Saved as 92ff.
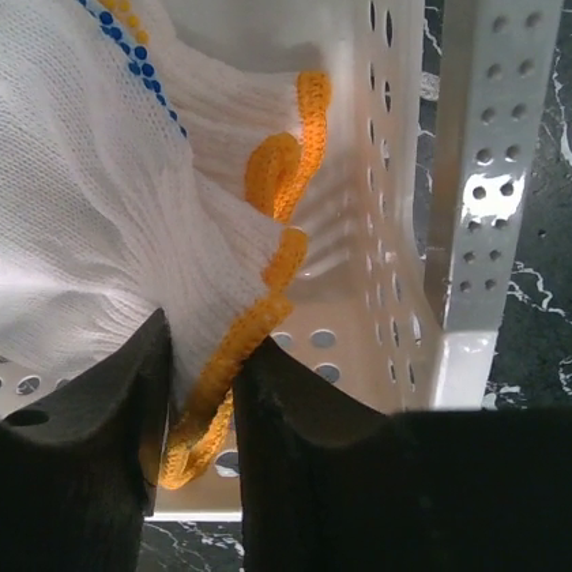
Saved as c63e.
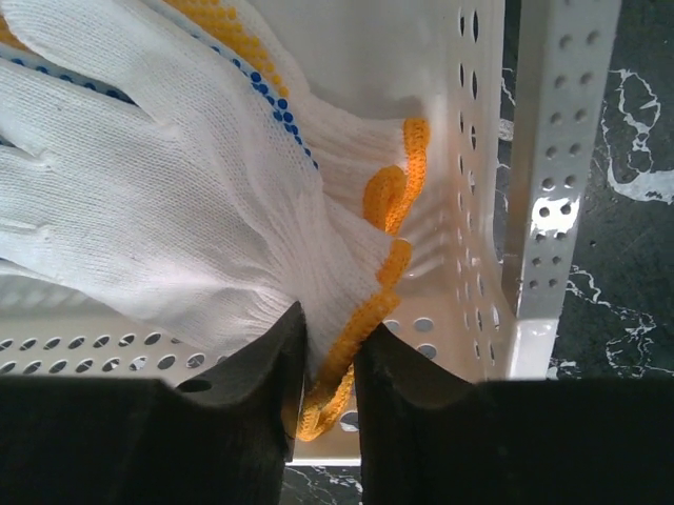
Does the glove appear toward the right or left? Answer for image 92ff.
left
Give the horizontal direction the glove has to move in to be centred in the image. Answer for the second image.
right
